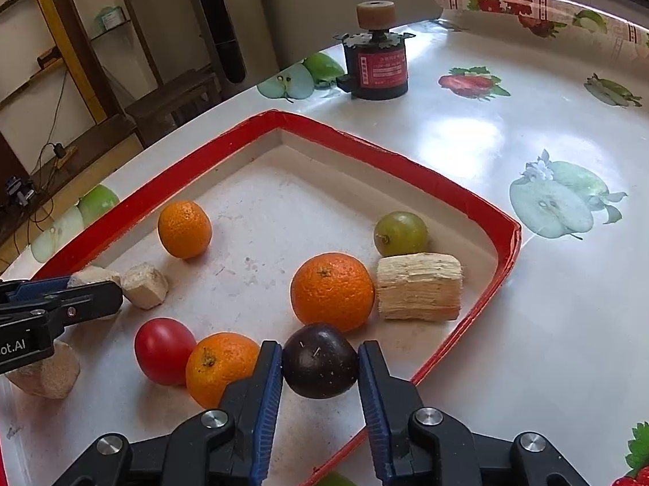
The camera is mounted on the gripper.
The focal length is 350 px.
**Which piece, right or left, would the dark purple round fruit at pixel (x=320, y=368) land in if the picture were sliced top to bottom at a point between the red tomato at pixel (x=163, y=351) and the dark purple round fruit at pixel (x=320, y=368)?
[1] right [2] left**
[1] right

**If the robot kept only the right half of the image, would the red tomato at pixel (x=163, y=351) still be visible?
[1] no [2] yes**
[1] no

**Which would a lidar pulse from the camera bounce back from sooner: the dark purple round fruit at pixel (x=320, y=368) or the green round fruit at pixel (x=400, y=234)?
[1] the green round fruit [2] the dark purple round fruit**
[2] the dark purple round fruit

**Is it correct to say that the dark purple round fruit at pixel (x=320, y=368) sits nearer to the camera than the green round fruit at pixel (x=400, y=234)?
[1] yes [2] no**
[1] yes

